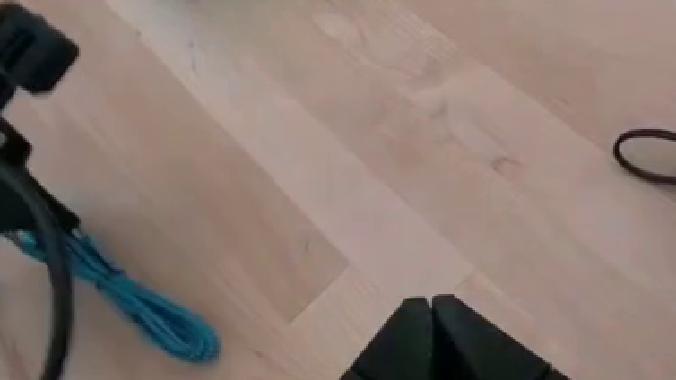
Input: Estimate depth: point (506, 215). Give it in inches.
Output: 12.1
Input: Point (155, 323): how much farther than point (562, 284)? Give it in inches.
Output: 1.9
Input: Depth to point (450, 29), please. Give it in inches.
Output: 14.5
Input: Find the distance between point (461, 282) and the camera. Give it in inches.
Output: 11.8
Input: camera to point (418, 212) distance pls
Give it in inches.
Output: 12.7
